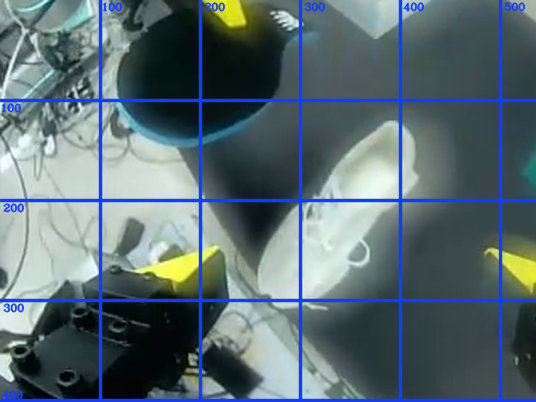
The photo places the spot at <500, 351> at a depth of 40.5 cm.
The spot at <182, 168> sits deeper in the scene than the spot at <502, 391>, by 107.2 cm.
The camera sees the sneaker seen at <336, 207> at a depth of 41.8 cm.
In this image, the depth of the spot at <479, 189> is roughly 46.8 cm.
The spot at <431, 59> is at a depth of 53.6 cm.
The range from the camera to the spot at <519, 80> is 48.7 cm.
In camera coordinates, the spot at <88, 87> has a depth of 169.4 cm.
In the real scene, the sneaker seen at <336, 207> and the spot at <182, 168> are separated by 113.8 cm, point to point.
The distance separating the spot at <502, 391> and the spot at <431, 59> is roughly 56.3 cm.
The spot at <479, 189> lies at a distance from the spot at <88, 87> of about 186.5 cm.
